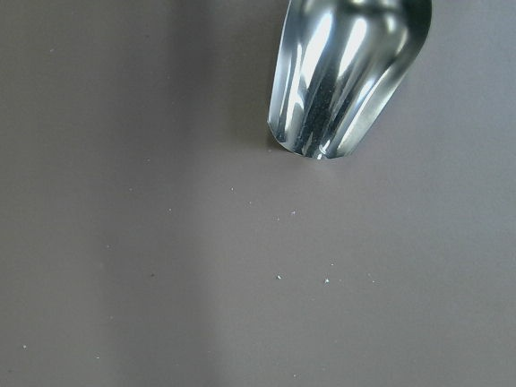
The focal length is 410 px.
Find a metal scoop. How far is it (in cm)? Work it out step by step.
Pixel: (348, 51)
Endpoints: (277, 63), (399, 83)
Size in pixels = √((399 - 277)² + (83 - 63)²) = 124 px
Physical size ≈ 8.9 cm
Depth = focal length × physical size / size in pixels = 410 × 8.9 / 124 = 29.4 cm
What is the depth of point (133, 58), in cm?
33.0
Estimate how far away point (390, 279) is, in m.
0.343
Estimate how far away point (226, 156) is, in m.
0.337
